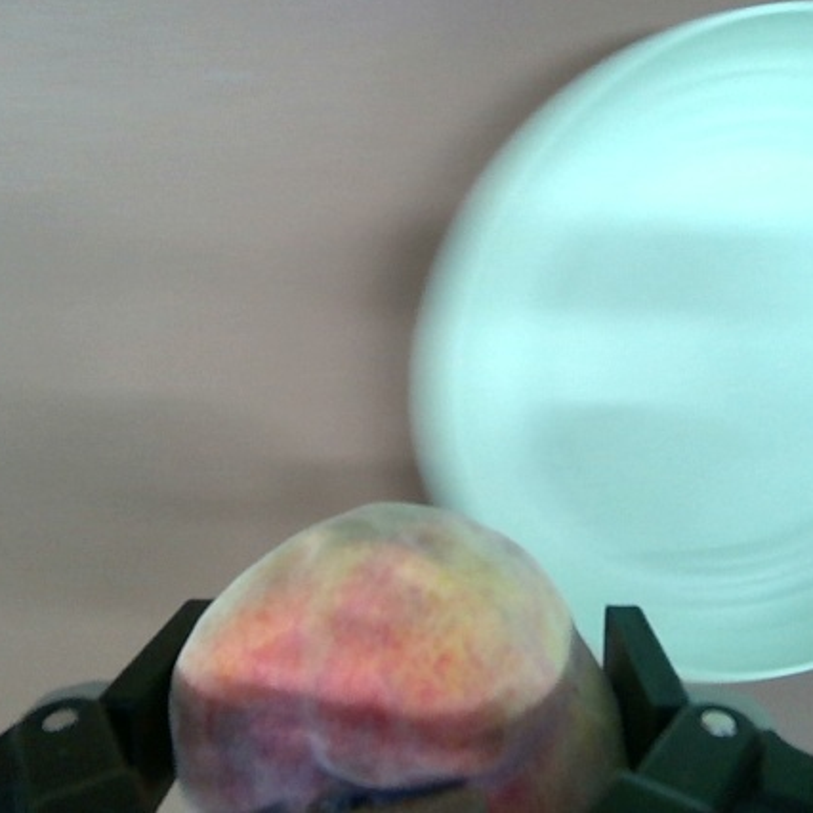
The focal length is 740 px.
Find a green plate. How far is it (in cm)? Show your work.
Position in the image: (752, 338)
Edge pixels: (742, 10), (742, 680)
Apparent size = 680 − 10 = 670 px
Actual size ≈ 22.6 cm
Distance from the camera = focal length × actual size / apparent size = 740 × 22.6 / 670 = 25.0 cm
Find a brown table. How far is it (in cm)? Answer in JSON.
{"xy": [121, 186], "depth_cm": 22.6}
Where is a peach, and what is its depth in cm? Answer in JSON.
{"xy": [392, 668], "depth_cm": 10.5}
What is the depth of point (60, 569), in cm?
25.6
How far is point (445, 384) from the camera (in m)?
0.240
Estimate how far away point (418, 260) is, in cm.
24.0
